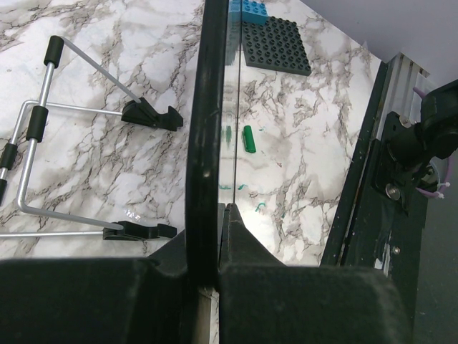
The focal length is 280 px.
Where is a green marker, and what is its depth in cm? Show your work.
Position in the image: (247, 135)
Opposite edges: (245, 126), (251, 153)
Size in pixels = √((251 - 245)² + (153 - 126)²) = 28 px
Real size ≈ 4.2 cm
Depth = focal length × real size / size in pixels = 280 × 4.2 / 28 = 42.0 cm
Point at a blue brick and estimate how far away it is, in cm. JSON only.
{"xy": [253, 11], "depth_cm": 49.1}
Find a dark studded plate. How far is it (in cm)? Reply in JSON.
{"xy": [273, 44], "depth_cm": 50.4}
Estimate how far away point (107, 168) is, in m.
0.323
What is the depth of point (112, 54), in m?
0.387
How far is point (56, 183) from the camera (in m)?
0.298
